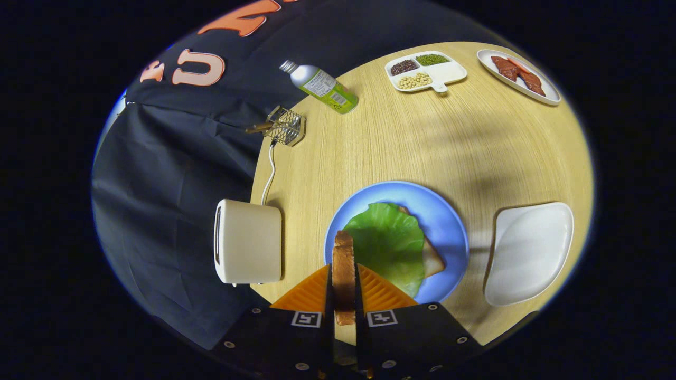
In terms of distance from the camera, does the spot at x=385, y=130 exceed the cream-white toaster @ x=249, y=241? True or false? False
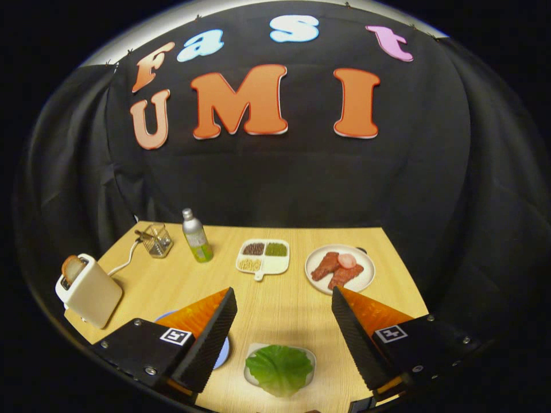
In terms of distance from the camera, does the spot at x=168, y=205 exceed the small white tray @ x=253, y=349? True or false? True
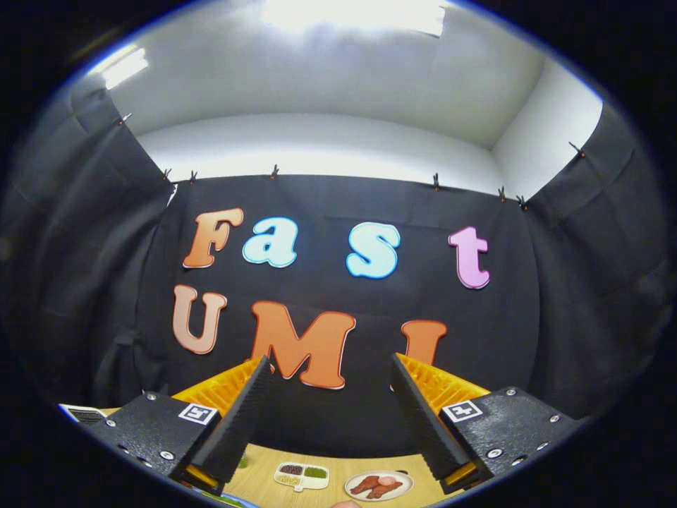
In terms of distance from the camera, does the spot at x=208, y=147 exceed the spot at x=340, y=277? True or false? True
